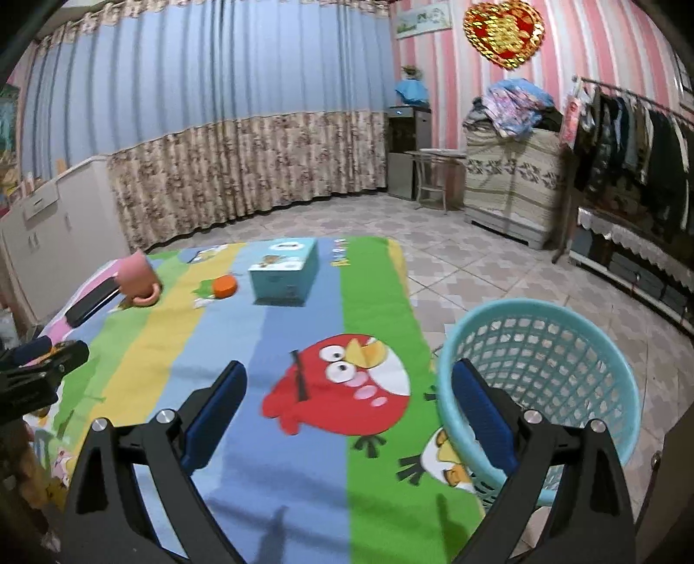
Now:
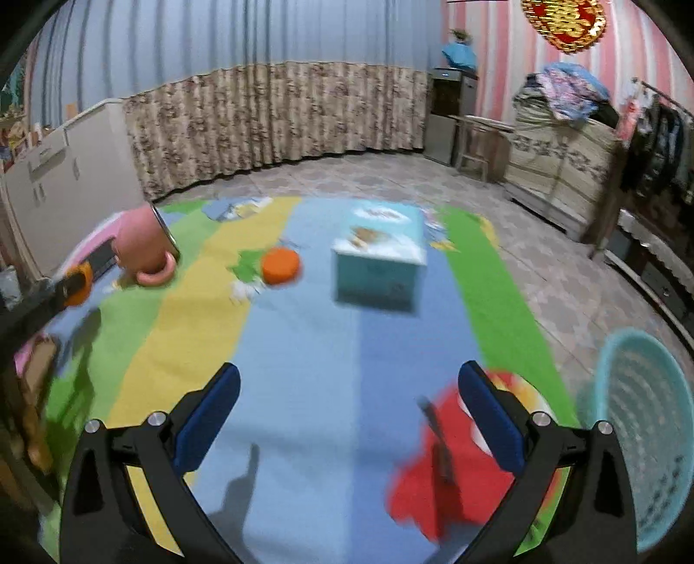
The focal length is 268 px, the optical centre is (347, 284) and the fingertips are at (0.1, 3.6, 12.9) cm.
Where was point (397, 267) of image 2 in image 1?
[285, 275]
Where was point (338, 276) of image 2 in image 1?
[254, 287]
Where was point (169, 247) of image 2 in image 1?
[155, 281]
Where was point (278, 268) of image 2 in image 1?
[223, 288]
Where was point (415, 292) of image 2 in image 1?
[301, 291]
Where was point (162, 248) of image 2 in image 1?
[150, 281]
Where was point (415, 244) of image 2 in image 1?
[300, 261]
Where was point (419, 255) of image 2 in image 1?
[299, 266]
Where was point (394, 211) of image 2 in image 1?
[297, 242]
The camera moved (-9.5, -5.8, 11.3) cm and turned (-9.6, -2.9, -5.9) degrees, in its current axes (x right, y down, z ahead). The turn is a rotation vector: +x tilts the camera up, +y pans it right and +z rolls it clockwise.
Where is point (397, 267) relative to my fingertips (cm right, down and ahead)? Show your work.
Same point in image 1: (285, 275)
Lens distortion: small
Corrected for the turn = (285, 275) rotated by (9.6, 2.9, 5.9) degrees = (302, 224)
Shift in x = 302 - 397 = -95 px
Pixels from centre = 302 - 347 = -45 px
Depth = (focal length · move right - pixels from centre · move ahead) / shift = (268 · (-9.5) - (-45) · 11.3) / (-95) = (-2546 - (-508.5)) / (-95) = -2037.5 / (-95) = 21.4 cm
Right of the camera = (x - centre x) · depth / focal length = (397 - 347) · 21.4 / 268 = 4.0 cm
Down from the camera = (y - centre y) · depth / focal length = (267 - 284) · 21.4 / 268 = -1.4 cm
Offset = (right, down, depth) - fingertips = (4.0, -1.4, 21.4) - (0.1, 3.6, 12.9) = (3.9, -5.0, 8.5) cm
Between the fingers? no
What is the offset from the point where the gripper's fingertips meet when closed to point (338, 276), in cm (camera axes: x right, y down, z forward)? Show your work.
Same point in image 1: (254, 287)
Lens distortion: too large to triangulate
Estimated depth ≈ 22.3 cm
Right of the camera = (x - centre x) · depth / focal length = (338 - 347) · 22.3 / 268 = -0.7 cm
Down from the camera = (y - centre y) · depth / focal length = (276 - 284) · 22.3 / 268 = -0.7 cm
Offset = (right, down, depth) - fingertips = (-0.7, -0.7, 22.3) - (0.1, 3.6, 12.9) = (-0.8, -4.3, 9.4) cm
Between the fingers? no
